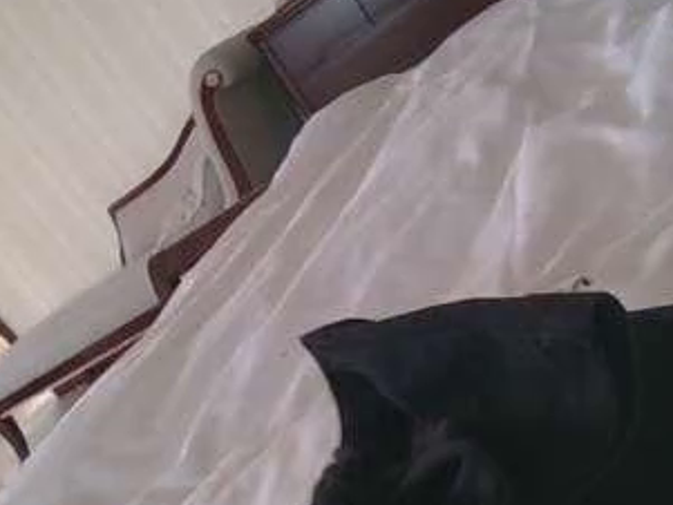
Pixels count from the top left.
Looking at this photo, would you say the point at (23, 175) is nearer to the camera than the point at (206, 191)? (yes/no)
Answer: No
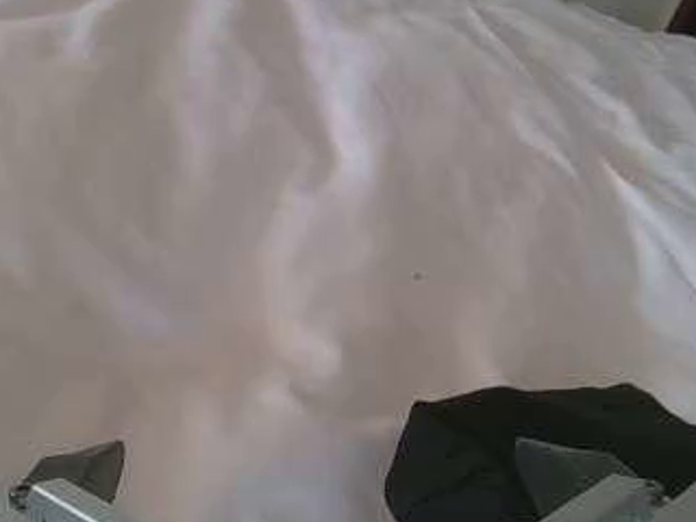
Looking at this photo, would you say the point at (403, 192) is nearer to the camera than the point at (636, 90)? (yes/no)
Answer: Yes
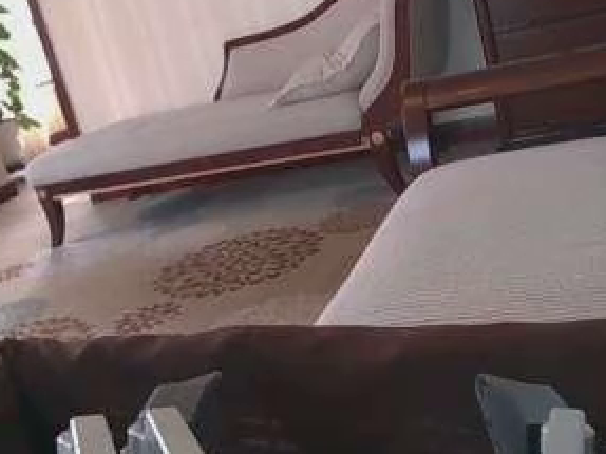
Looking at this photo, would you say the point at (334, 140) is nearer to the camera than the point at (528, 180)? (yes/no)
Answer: No
